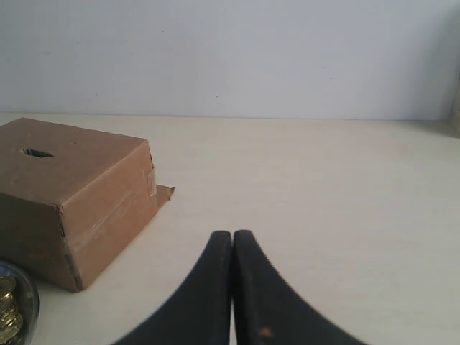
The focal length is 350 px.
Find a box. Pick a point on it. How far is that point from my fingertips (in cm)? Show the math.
Where the fingertips would meet: at (233, 257), depth ~ 12.0 cm
Box: at (72, 195), depth ~ 30.6 cm
Ahead = object depth - fingertip depth = 30.6 - 12.0 = 18.6 cm
Right of the fingertips ~ -13.5 cm
Down from the fingertips ~ -0.2 cm
Distance = sqrt(ahead**2 + right**2 + down**2) = sqrt(18.6**2 + (-13.5)**2 + (-0.2)**2) = 23.0 cm
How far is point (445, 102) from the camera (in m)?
0.648
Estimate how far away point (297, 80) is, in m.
0.652
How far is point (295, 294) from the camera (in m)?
0.077
